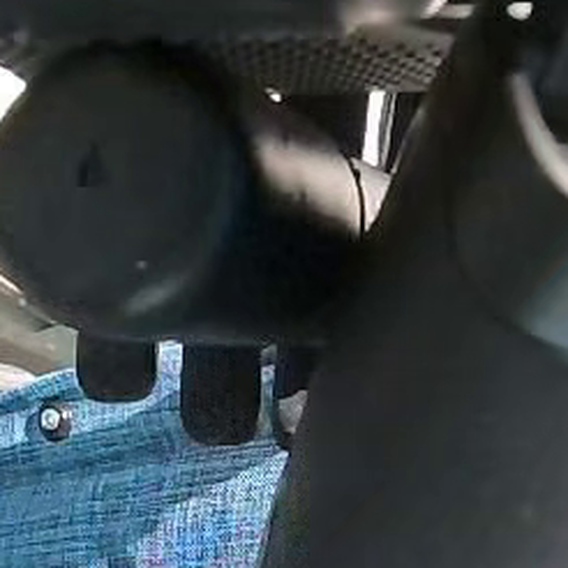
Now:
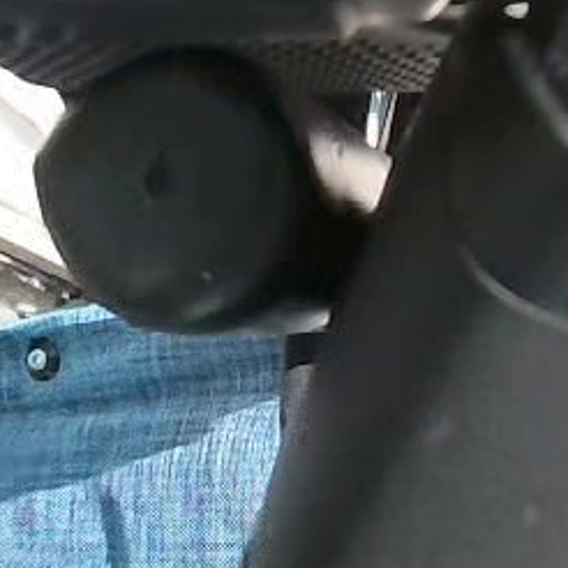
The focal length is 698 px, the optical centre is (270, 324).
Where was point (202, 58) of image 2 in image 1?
on the gripper
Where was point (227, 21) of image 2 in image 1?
on the gripper
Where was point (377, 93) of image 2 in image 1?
on the gripper
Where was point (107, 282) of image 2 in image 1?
on the gripper
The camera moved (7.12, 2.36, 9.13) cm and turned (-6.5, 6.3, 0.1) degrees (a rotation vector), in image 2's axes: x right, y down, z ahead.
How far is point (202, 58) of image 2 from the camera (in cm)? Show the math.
Same point in image 1: it moves with the camera, so can't triangulate
Estimated depth ≈ 6.5 cm
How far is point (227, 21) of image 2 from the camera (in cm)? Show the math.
Same point in image 1: it moves with the camera, so can't triangulate
Estimated depth ≈ 5.7 cm
